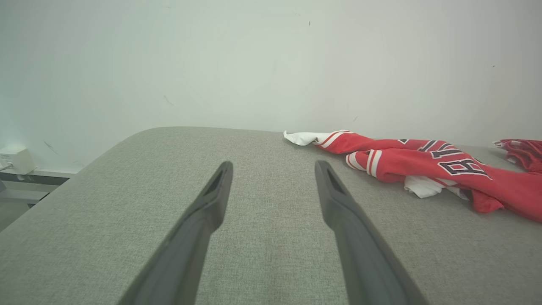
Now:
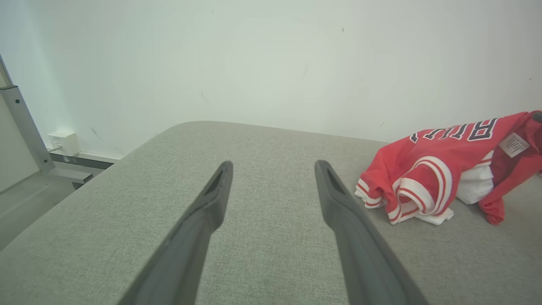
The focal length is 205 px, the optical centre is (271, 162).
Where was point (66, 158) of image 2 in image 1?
[19, 177]
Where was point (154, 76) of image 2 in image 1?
[109, 81]
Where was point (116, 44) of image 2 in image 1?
[64, 47]
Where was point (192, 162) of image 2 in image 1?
[150, 177]
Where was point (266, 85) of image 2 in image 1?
[233, 85]
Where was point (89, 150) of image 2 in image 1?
[45, 166]
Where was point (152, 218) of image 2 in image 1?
[97, 251]
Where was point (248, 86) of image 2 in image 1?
[214, 87]
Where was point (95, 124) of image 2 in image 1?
[49, 137]
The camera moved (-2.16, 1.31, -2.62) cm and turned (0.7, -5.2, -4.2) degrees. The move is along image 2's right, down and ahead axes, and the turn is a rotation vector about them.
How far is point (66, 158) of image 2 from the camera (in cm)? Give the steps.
Same point in image 1: (19, 177)
Lens distortion: too large to triangulate
Depth by eye: about 78.9 cm
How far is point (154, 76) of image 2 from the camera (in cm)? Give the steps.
Same point in image 1: (109, 81)
Lens distortion: too large to triangulate
Depth by eye: about 64.3 cm
